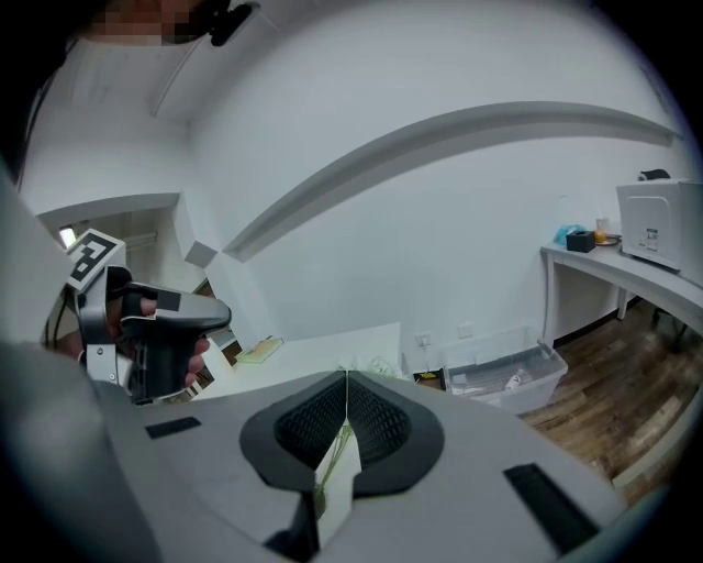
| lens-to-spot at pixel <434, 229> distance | 770 millimetres |
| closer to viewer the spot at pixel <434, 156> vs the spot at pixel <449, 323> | the spot at pixel <434, 156> |
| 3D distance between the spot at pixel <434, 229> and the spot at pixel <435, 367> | 914 millimetres |
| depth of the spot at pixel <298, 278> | 1148 millimetres |
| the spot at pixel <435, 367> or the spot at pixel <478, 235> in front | the spot at pixel <478, 235> |
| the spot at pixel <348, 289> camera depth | 1046 millimetres |
